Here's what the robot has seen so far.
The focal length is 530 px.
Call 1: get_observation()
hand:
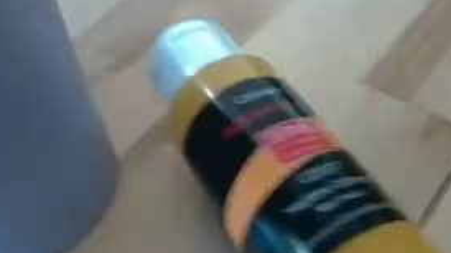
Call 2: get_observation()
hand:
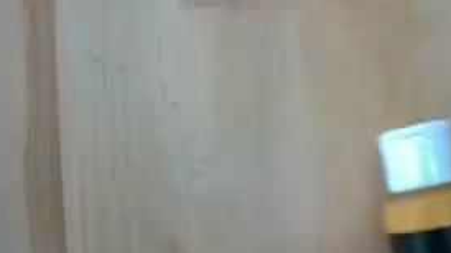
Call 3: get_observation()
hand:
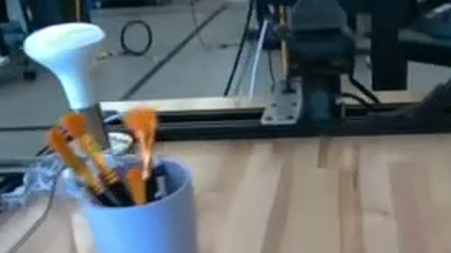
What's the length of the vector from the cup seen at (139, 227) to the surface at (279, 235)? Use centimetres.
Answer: The cup seen at (139, 227) and the surface at (279, 235) are 20.5 centimetres apart.
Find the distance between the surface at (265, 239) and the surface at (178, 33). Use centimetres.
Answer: Taking depth into account, the surface at (265, 239) and the surface at (178, 33) are 460.8 centimetres apart.
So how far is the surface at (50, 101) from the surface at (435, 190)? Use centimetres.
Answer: The distance from the surface at (50, 101) to the surface at (435, 190) is 359.0 centimetres.
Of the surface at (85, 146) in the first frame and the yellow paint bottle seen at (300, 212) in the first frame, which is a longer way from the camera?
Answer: Measured from the camera, the farther of the surface at (85, 146) in the first frame and the yellow paint bottle seen at (300, 212) in the first frame is the surface at (85, 146) in the first frame.
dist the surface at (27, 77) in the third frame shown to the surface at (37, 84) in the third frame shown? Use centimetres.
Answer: The surface at (37, 84) in the third frame shown lies at a distance from the surface at (27, 77) in the third frame shown of about 18.8 centimetres.
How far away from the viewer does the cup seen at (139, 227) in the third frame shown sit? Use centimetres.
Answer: The distance between the camera and the cup seen at (139, 227) in the third frame shown comes out to 35.4 centimetres.
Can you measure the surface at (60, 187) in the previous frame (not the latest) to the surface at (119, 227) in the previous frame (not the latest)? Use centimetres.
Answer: In the real scene, the surface at (60, 187) in the previous frame (not the latest) and the surface at (119, 227) in the previous frame (not the latest) are separated by 2.4 centimetres, point to point.
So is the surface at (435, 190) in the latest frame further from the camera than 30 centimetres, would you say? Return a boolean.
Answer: true
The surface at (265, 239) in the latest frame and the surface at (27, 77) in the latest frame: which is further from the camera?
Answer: Of the surface at (265, 239) in the latest frame and the surface at (27, 77) in the latest frame, the more remote from the camera is the surface at (27, 77) in the latest frame.
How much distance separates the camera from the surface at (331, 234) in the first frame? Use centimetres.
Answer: The distance between the camera and the surface at (331, 234) in the first frame comes out to 9.8 centimetres.
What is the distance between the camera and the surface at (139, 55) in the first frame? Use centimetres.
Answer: The range from the camera to the surface at (139, 55) in the first frame is 19.7 centimetres.
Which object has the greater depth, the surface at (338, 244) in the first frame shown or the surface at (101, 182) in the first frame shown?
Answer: Comparing the surface at (101, 182) in the first frame shown and the surface at (338, 244) in the first frame shown, the more distant object is the surface at (101, 182) in the first frame shown.
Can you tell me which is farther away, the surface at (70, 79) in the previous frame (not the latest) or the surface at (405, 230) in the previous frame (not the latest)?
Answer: Between the surface at (405, 230) in the previous frame (not the latest) and the surface at (70, 79) in the previous frame (not the latest), the one that lies farther from the camera is the surface at (70, 79) in the previous frame (not the latest).
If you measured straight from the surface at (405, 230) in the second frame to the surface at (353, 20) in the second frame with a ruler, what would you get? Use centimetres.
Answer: The distance separating the surface at (405, 230) in the second frame and the surface at (353, 20) in the second frame is roughly 8.5 centimetres.
